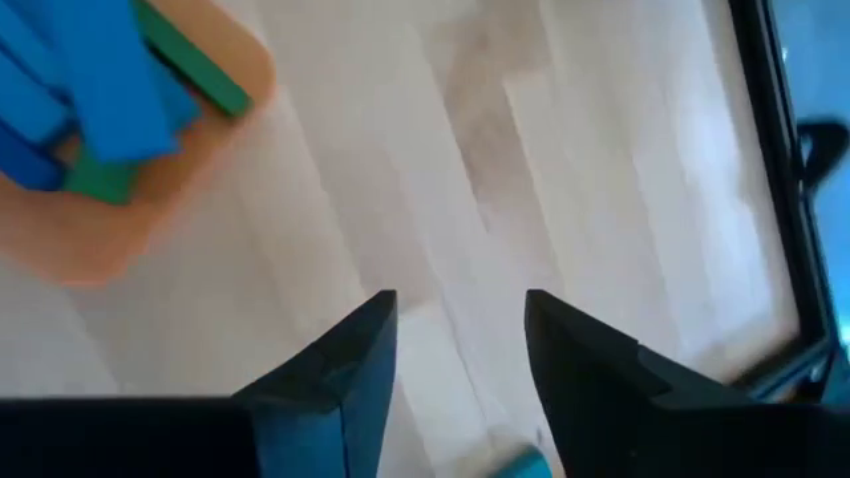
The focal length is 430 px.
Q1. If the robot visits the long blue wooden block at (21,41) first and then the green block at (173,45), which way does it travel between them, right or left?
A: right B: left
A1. A

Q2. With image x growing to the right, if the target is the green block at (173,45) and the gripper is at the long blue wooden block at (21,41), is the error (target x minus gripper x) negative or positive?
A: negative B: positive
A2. B

